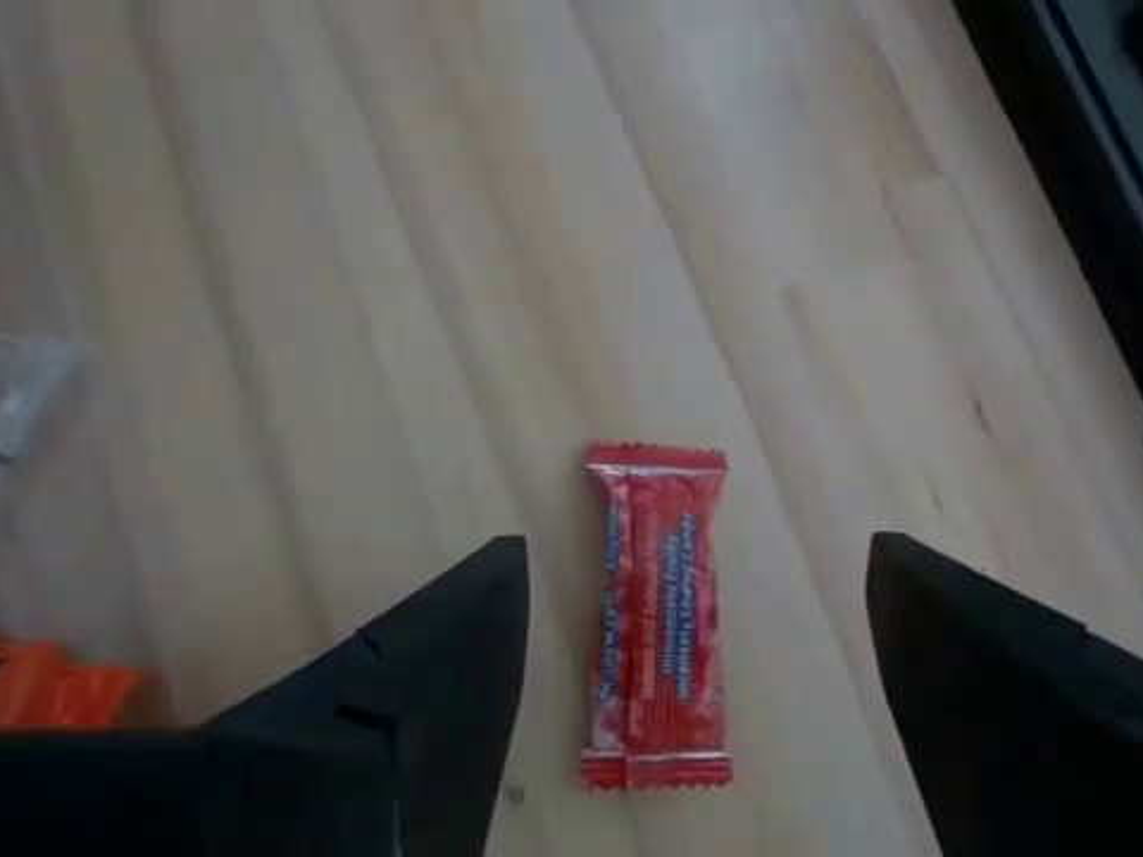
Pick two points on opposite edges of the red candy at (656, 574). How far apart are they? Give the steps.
Physical size ≈ 6.2 cm
Opposite edges: (656, 446), (656, 786)
Apparent size = 786 - 446 = 340 px
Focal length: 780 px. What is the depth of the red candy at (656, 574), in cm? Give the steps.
Distance = focal length × physical size / apparent size = 780 × 6.2 / 340 = 14.2 cm
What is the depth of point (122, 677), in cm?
11.0
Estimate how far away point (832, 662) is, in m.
0.161
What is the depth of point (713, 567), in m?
0.152
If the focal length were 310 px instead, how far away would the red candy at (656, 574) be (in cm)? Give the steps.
Distance = focal length × physical size / apparent size = 310 × 6.2 / 340 = 5.7 cm
